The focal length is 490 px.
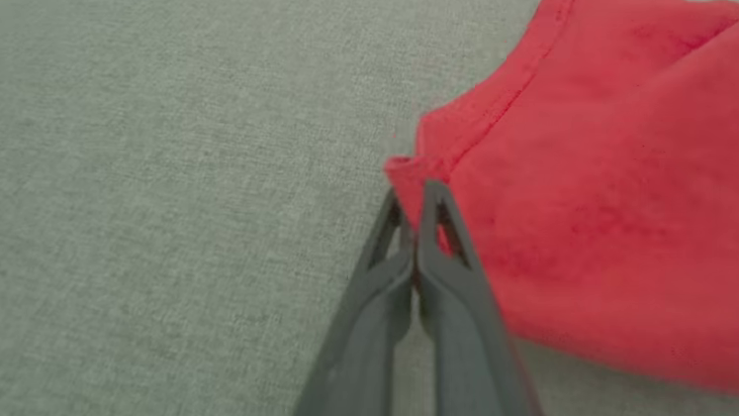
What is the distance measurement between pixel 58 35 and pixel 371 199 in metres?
0.17

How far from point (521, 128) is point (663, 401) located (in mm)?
92

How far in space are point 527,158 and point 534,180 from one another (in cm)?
1.1

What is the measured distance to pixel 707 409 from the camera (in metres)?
0.13

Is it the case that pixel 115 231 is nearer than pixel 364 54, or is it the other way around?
pixel 115 231

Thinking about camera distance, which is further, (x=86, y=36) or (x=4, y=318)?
(x=86, y=36)

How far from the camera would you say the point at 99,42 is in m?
0.22

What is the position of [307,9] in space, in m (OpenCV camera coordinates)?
(-0.032, -0.099, 0.236)

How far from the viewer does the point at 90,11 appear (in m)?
0.24

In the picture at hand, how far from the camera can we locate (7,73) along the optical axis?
0.673 feet

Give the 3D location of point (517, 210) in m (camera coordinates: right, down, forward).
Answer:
(0.043, 0.001, 0.140)

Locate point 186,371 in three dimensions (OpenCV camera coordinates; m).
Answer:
(-0.048, 0.042, 0.134)

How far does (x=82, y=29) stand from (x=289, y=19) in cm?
9.6

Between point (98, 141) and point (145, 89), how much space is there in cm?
3.0

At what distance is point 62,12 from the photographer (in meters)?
0.24

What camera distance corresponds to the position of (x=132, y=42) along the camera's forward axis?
0.22m

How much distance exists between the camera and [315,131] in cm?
18.1

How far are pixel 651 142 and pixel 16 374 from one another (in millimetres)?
192

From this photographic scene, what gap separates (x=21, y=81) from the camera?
0.20 meters

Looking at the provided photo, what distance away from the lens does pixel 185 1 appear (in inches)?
9.47

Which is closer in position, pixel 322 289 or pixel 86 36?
pixel 322 289
